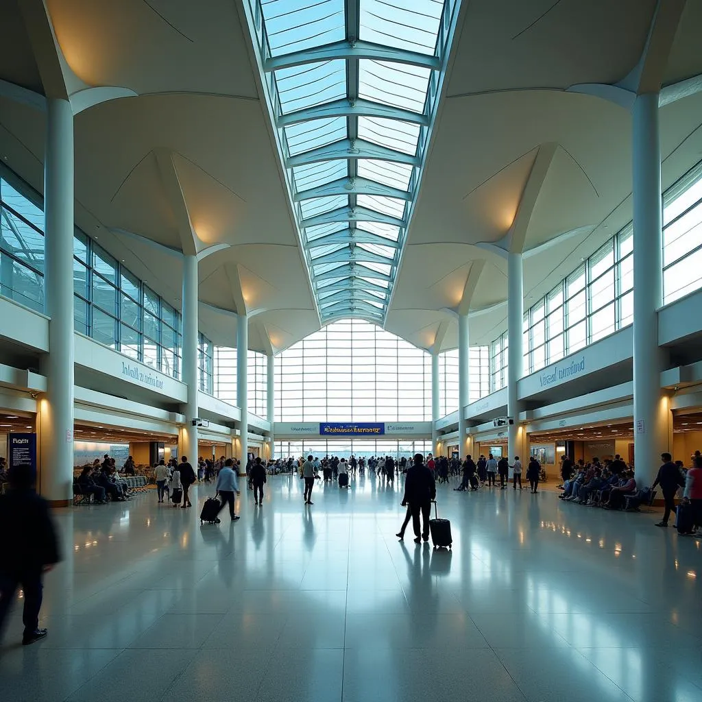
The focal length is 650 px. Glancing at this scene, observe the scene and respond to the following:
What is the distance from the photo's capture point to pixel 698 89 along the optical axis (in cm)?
1523

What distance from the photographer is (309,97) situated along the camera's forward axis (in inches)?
800

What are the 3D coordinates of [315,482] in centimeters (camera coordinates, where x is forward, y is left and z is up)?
(3294, 178, -664)

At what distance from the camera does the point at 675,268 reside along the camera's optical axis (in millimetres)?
20734

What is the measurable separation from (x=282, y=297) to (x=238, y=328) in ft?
10.00

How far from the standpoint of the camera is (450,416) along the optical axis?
46.1 meters

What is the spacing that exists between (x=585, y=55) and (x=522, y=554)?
38.5ft

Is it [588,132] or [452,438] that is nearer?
[588,132]

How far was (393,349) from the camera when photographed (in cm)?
5709

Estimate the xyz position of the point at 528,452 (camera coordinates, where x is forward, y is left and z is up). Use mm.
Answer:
(27359, -7404, -4253)

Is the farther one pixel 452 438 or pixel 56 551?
pixel 452 438

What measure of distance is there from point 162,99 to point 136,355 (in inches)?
610

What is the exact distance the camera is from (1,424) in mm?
19234

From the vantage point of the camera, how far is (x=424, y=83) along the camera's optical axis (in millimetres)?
19406

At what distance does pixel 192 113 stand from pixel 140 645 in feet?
52.8

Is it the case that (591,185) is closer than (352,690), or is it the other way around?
(352,690)

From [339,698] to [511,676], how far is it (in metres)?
1.12

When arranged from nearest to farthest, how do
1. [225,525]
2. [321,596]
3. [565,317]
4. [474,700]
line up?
1. [474,700]
2. [321,596]
3. [225,525]
4. [565,317]

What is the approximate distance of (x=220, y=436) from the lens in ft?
119

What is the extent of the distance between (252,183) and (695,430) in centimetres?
1910

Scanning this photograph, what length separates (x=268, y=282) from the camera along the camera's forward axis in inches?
1362

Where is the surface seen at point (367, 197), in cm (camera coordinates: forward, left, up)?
(3103, -80, 726)

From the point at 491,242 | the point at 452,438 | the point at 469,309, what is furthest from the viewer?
the point at 452,438
